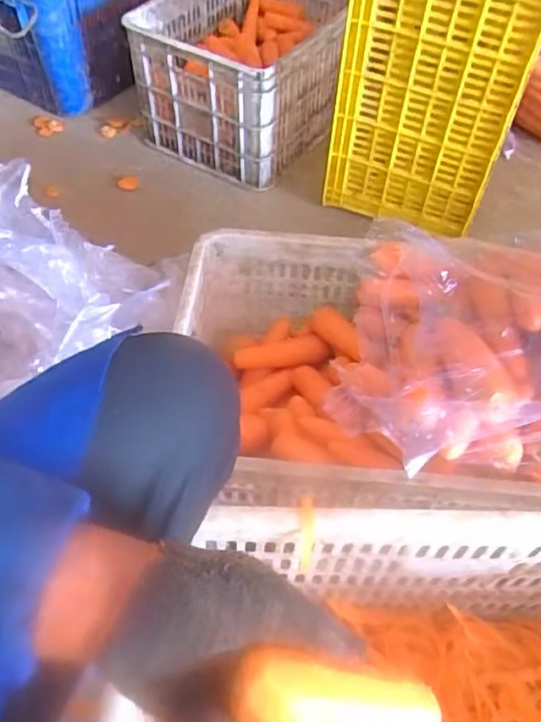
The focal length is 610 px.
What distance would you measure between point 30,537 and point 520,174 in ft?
4.809

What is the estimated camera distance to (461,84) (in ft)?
3.282

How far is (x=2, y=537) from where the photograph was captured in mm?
298

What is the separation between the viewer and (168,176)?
1.340 m

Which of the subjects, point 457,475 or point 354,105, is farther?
point 354,105

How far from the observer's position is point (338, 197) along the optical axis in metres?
1.263

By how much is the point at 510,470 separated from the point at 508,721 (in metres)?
0.266

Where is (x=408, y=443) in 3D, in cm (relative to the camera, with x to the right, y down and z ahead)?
(12.7, 7.6, 56.1)

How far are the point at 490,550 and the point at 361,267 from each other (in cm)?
38.8

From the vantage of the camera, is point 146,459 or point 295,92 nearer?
point 146,459

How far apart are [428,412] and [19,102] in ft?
4.244

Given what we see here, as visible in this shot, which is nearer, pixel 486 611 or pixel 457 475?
pixel 457 475

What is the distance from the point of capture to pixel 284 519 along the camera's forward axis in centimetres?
52.0

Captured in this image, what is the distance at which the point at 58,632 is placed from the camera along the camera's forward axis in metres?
0.304

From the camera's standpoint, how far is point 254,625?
28.6cm

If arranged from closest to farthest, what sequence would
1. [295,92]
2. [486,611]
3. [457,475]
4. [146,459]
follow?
[146,459] → [457,475] → [486,611] → [295,92]

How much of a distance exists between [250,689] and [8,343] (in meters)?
0.647

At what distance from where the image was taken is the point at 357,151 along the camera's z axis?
1.170 m

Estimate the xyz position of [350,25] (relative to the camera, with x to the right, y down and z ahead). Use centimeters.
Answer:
(12.9, -53.8, 98.5)

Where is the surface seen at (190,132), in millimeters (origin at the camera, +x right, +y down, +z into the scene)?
(-168, -484, 1303)

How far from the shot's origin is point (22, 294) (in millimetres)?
779

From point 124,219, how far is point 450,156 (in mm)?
710

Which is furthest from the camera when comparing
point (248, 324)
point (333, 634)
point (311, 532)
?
point (248, 324)
